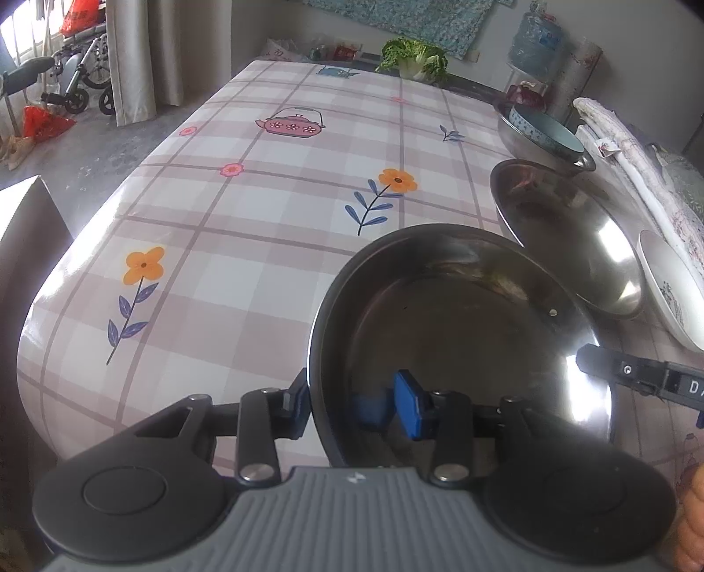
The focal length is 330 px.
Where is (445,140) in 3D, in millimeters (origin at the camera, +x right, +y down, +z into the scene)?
(110, -194, 356)

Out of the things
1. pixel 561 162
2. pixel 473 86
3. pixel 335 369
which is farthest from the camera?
pixel 473 86

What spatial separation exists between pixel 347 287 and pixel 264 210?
0.120 meters

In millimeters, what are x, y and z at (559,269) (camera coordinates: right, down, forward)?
(189, -28, 261)

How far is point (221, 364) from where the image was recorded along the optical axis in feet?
0.548

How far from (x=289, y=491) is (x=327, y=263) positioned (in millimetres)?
176

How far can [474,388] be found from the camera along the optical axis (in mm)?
163

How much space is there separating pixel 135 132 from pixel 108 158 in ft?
0.652

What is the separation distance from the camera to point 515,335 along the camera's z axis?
18.3 centimetres

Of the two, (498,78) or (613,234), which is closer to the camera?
(613,234)

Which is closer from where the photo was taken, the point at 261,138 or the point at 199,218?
the point at 199,218

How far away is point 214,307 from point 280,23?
218.0 centimetres

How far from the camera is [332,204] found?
0.831 ft

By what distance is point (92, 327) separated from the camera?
159 millimetres

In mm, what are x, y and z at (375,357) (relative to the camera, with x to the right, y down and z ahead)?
(11, 29, 162)

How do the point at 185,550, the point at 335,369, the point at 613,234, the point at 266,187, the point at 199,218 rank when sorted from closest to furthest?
the point at 185,550 → the point at 335,369 → the point at 199,218 → the point at 266,187 → the point at 613,234

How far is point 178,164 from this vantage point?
0.258 m

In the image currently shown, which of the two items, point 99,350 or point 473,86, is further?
point 473,86

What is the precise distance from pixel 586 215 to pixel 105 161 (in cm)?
151.1

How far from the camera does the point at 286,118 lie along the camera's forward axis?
325 millimetres

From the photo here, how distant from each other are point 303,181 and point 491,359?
0.667 ft

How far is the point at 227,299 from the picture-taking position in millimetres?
190

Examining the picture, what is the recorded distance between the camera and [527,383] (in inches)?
6.58
